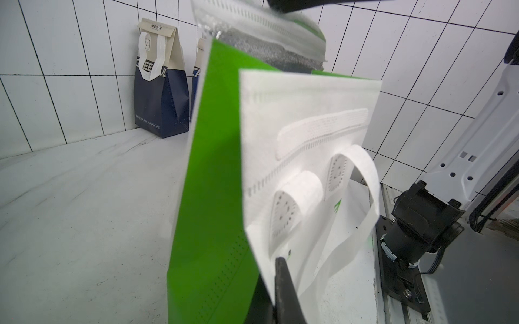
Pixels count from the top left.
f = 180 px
gripper has to go left to reach the white handle strap near x=357, y=154?

No

Along the approach direction, how far is the white handle strap near x=357, y=154 past the fingertips? Answer in meters.

0.067

Vertical misalignment, gripper frame, to the white handle strap near x=357, y=154: how much and which way? Answer in meters. Use signs: + is down.

-0.029

